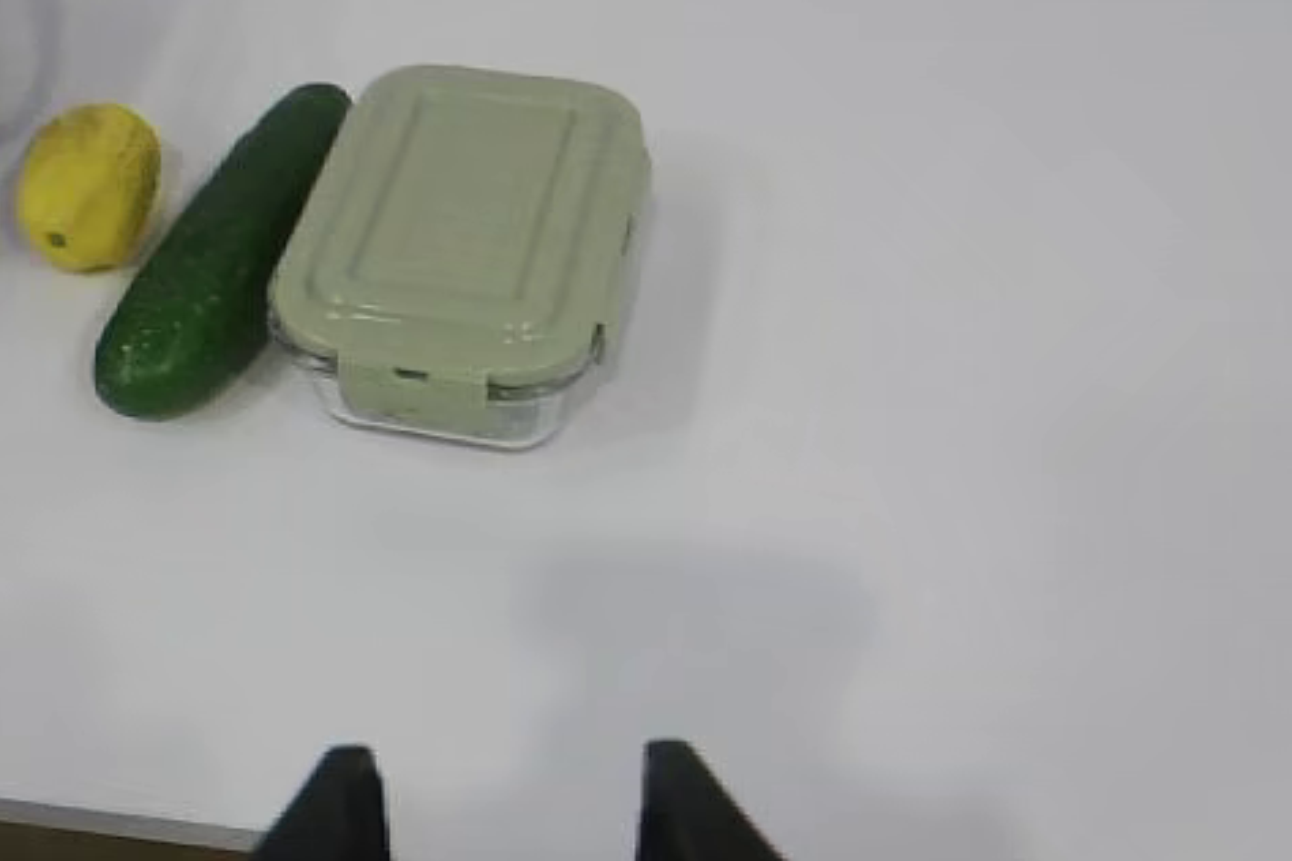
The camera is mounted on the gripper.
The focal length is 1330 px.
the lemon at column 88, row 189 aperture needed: 0.050 metres
